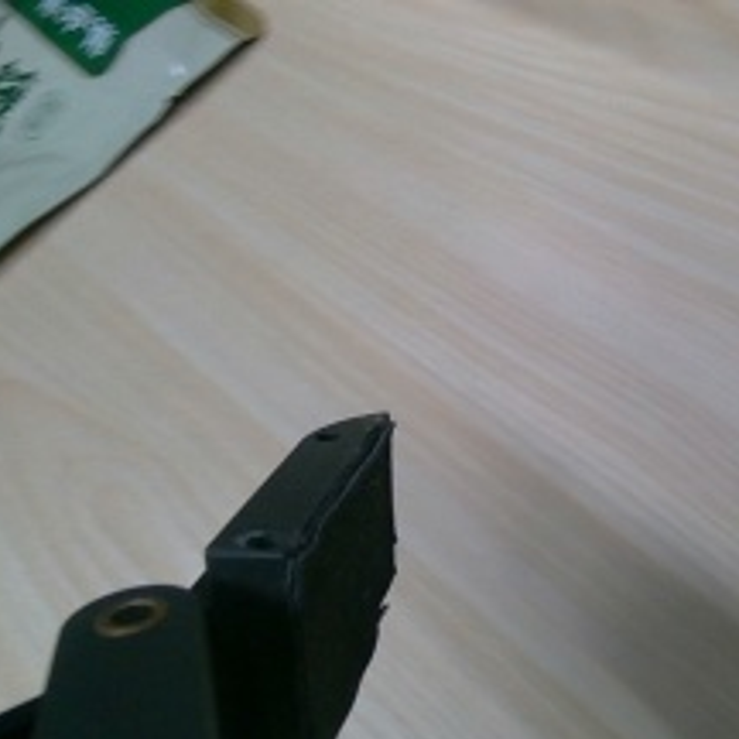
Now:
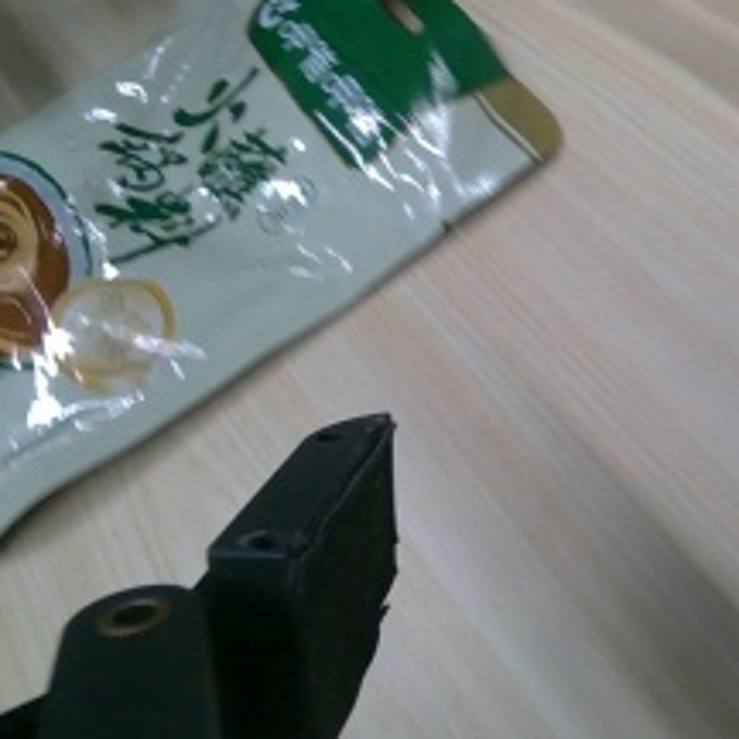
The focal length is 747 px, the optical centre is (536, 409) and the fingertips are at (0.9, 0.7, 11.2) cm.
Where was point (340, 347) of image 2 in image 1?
[105, 219]
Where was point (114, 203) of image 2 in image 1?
out of view
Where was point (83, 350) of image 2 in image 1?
out of view
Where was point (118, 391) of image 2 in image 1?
out of view
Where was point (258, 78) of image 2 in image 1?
[7, 21]
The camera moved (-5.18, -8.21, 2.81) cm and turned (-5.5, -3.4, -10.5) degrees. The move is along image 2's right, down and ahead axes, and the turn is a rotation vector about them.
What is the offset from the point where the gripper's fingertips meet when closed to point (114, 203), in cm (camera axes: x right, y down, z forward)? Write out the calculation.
Same point in image 1: out of view, so can't triangulate
Depth ≈ 19.3 cm
Right of the camera = (x − centre x) × depth ÷ focal length = (114 − 536) × 19.3 ÷ 747 = -10.9 cm
Down from the camera = (y − centre y) × depth ÷ focal length = (203 − 409) × 19.3 ÷ 747 = -5.3 cm
From the fingertips = (right, down, depth) − fingertips = (-10.9, -5.3, 19.3) − (0.9, 0.7, 11.2) = (-11.8, -6.0, 8.1) cm
Would closing now pinch that exact spot? no
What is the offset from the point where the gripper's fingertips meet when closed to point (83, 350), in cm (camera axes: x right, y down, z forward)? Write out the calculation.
Same point in image 1: out of view, so can't triangulate
Depth ≈ 18.0 cm
Right of the camera = (x − centre x) × depth ÷ focal length = (83 − 536) × 18.0 ÷ 747 = -10.9 cm
Down from the camera = (y − centre y) × depth ÷ focal length = (350 − 409) × 18.0 ÷ 747 = -1.4 cm
From the fingertips = (right, down, depth) − fingertips = (-10.9, -1.4, 18.0) − (0.9, 0.7, 11.2) = (-11.8, -2.1, 6.8) cm
Would closing now pinch that exact spot? no
